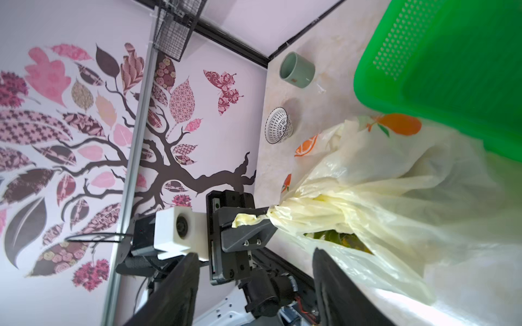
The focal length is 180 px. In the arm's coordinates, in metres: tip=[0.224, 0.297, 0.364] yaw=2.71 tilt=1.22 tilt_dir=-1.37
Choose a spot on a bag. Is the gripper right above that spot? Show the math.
Bag: at (394, 180)
Spot straight below the gripper: (374, 254)
Error right in the picture ≈ 0.028 m
Error up in the picture ≈ 0.052 m
Picture right, in the arm's axes = (cos(yaw), sin(yaw)) = (cos(2.71), sin(2.71)) = (-0.908, 0.418)
Picture up, in the arm's axes = (-sin(yaw), cos(yaw)) = (-0.418, -0.908)
Move = error right × picture right + error up × picture up = 0.028 × (-0.908, 0.418) + 0.052 × (-0.418, -0.908) = (-0.047, -0.036) m
Target = tip + move = (0.224, 0.297) + (-0.047, -0.036) = (0.177, 0.261) m
Length of the move = √((-0.047)² + (-0.036)²) = 0.059 m
Lined up (within 0.02 m)? 0.059 ≥ 0.02, so no
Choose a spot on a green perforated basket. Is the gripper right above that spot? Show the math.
Green perforated basket: at (439, 69)
Spot straight below the gripper: (374, 254)
Error right in the picture ≈ 0.056 m
Error up in the picture ≈ 0.266 m
Picture right, in the arm's axes = (cos(yaw), sin(yaw)) = (cos(2.71), sin(2.71)) = (-0.908, 0.418)
Picture up, in the arm's axes = (-sin(yaw), cos(yaw)) = (-0.418, -0.908)
Move = error right × picture right + error up × picture up = 0.056 × (-0.908, 0.418) + 0.266 × (-0.418, -0.908) = (-0.162, -0.218) m
Target = tip + move = (0.224, 0.297) + (-0.162, -0.218) = (0.062, 0.079) m
Length of the move = √((-0.162)² + (-0.218)²) = 0.272 m
Lined up (within 0.02 m)? 0.272 ≥ 0.02, so no
